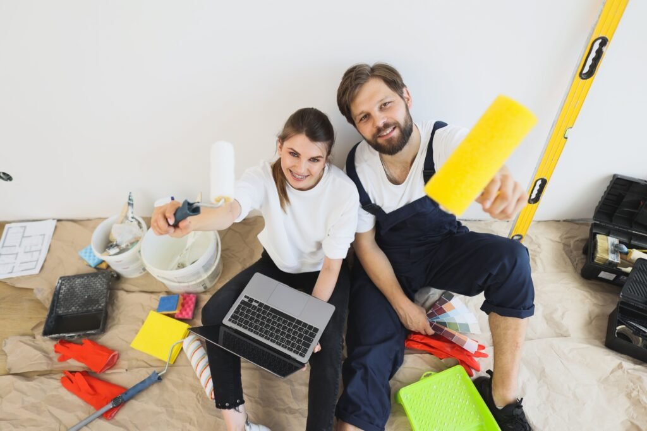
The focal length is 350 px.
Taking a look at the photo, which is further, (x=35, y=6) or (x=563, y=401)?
(x=563, y=401)

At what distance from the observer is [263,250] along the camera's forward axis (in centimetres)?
166

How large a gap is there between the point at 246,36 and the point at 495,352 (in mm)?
1453

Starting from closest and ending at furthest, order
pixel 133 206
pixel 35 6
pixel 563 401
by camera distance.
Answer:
pixel 35 6 < pixel 563 401 < pixel 133 206

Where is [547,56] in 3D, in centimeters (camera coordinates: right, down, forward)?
(81, -58, 127)

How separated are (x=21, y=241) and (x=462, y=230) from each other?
86.2 inches

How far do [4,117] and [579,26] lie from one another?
2193 millimetres

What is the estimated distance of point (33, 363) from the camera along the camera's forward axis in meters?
1.47

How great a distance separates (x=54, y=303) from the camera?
5.29 feet

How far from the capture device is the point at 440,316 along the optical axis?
1.53m

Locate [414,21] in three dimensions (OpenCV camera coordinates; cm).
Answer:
(31, -65, 118)

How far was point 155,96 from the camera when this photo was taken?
136cm

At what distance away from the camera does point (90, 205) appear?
1.84 m

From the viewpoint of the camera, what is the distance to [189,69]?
1.27 meters

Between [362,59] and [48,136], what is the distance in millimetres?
1354

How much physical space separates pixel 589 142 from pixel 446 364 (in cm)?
115

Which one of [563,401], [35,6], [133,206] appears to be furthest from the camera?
[133,206]

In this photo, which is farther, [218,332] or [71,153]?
[71,153]

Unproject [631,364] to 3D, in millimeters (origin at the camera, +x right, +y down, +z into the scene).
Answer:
(1235, 596, 1405)

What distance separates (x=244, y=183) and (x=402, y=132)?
1.87 feet

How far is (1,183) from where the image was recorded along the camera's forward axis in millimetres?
1696

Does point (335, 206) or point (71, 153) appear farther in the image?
point (71, 153)

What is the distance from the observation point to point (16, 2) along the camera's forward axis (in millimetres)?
1095
